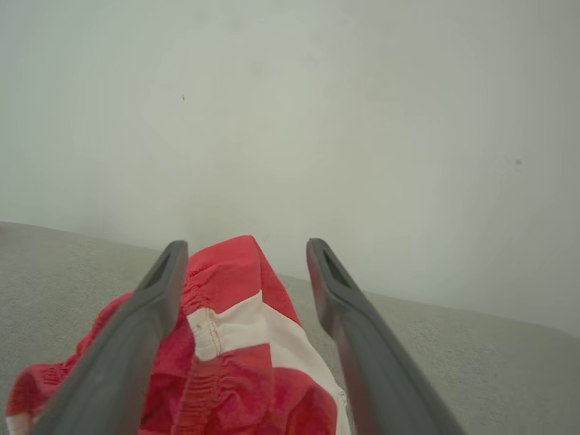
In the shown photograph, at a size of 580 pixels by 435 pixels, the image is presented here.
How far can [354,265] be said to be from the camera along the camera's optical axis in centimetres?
58.3

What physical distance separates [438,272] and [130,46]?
0.71 meters

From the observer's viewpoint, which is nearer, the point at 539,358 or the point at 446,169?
the point at 539,358

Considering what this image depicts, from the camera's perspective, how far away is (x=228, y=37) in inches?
20.50

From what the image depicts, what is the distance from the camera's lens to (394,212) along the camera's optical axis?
1.815ft

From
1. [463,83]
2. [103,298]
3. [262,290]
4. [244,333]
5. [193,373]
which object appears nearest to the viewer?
[193,373]

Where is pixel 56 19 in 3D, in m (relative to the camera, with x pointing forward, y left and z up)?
(0.546, 0.457, 0.392)

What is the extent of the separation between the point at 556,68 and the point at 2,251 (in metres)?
0.86

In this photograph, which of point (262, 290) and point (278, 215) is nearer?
point (262, 290)

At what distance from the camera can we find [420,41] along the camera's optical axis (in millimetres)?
490

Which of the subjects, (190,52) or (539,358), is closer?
(539,358)

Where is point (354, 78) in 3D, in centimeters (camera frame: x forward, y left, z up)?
(51.2, -10.3, 22.6)

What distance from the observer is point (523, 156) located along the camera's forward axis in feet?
1.66

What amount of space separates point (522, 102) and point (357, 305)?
0.56 m

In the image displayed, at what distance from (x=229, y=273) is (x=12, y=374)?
215 millimetres

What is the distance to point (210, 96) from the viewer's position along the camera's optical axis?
1.793 ft

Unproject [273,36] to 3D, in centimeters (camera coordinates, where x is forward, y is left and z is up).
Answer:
(51.2, 2.9, 30.1)

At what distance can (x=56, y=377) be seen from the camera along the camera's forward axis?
0.505 feet

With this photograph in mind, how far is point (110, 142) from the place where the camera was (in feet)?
1.94

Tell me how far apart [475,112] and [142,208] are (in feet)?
2.08

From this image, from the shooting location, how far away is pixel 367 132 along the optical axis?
529 mm

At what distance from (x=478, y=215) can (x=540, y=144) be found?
0.14m

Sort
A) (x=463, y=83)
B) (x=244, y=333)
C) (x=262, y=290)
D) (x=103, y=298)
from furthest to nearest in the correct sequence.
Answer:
(x=463, y=83), (x=103, y=298), (x=262, y=290), (x=244, y=333)
